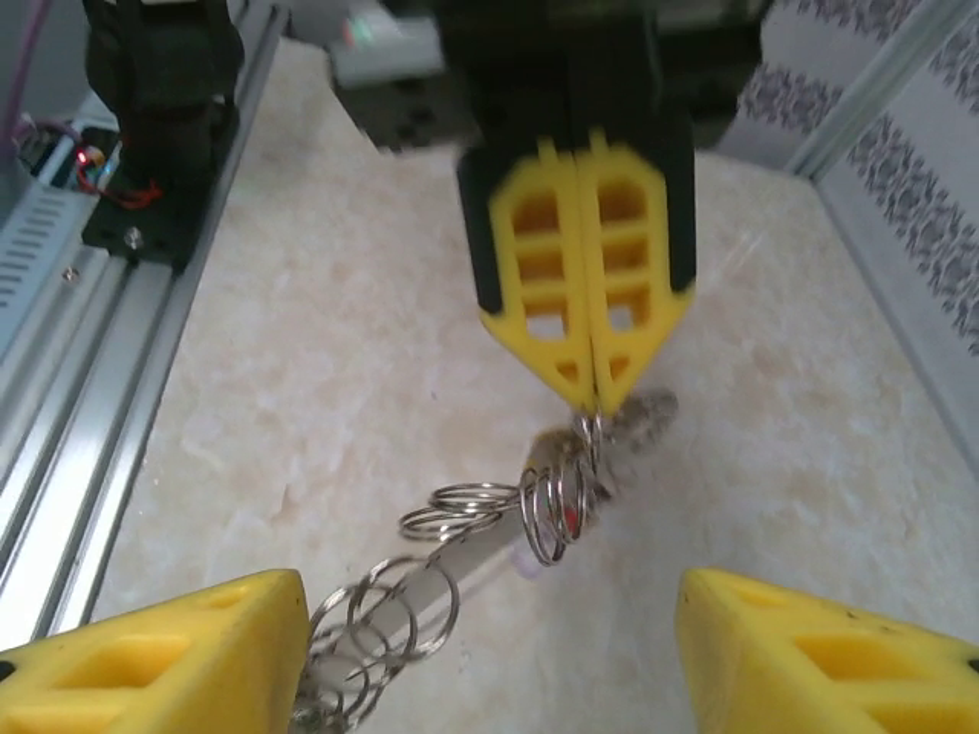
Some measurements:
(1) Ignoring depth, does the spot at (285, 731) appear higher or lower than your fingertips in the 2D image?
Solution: lower
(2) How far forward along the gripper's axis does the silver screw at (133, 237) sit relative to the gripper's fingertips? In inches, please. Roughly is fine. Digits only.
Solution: 14
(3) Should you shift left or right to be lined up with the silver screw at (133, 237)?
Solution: left
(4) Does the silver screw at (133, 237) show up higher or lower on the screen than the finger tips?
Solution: higher
